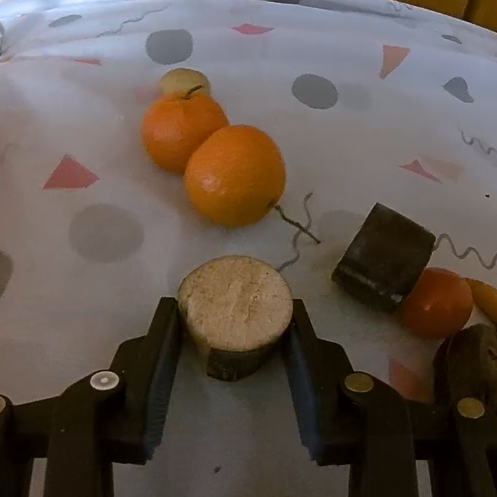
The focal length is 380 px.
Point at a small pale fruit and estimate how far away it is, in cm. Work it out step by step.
Position in the image: (182, 79)
Edges: (158, 81), (208, 81)
Size in pixels = 208 − 158 = 50 px
True size ≈ 2.7 cm
Distance from the camera = focal length × true size ÷ size in pixels = 380 × 2.7 ÷ 50 = 20.5 cm
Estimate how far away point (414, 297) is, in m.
0.12
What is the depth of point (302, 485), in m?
0.09
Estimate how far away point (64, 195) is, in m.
0.15
